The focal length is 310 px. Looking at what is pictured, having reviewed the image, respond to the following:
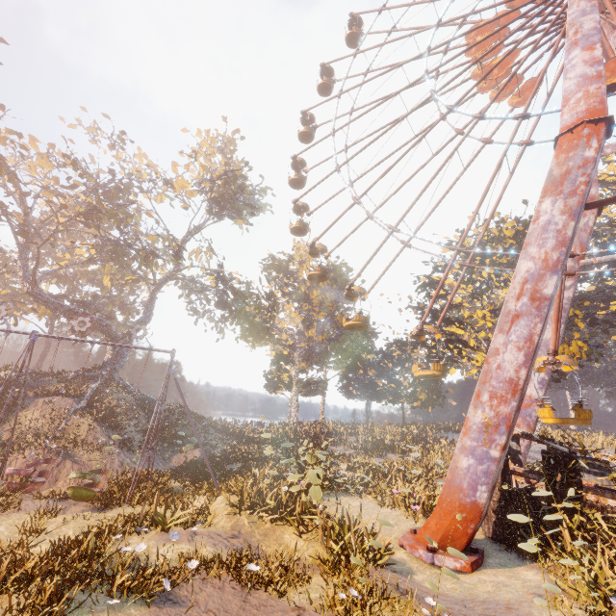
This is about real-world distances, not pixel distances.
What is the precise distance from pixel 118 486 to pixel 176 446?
9762 millimetres

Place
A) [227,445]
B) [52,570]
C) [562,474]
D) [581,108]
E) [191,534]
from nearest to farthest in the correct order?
[52,570] < [191,534] < [562,474] < [581,108] < [227,445]

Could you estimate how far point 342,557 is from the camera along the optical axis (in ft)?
24.4

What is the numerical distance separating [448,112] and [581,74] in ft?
24.5

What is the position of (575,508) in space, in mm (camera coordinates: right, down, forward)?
(8604, 6465, 9922)

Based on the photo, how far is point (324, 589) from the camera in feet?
20.6

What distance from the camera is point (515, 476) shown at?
14156mm

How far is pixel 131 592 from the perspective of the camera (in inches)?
219

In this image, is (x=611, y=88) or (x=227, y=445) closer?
(x=611, y=88)

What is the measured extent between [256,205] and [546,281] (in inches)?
1455

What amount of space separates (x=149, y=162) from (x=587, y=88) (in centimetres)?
3140

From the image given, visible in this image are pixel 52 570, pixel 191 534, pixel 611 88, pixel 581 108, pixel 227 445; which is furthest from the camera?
pixel 227 445

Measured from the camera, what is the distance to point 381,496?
14141 mm

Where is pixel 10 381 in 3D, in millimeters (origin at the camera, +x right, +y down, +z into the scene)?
(-19480, 4815, 20141)

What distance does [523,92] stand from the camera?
18672 mm

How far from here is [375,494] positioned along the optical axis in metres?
14.8

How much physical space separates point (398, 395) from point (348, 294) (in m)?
17.4

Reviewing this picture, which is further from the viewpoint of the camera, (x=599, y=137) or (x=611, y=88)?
(x=611, y=88)

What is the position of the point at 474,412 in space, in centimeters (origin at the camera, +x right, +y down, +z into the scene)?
(561, 353, 1041)

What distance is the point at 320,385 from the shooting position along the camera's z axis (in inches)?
2094

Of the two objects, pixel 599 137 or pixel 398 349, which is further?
pixel 398 349

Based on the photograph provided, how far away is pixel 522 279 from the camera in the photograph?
36.4 ft

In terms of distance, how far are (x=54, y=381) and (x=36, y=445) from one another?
26.0 ft
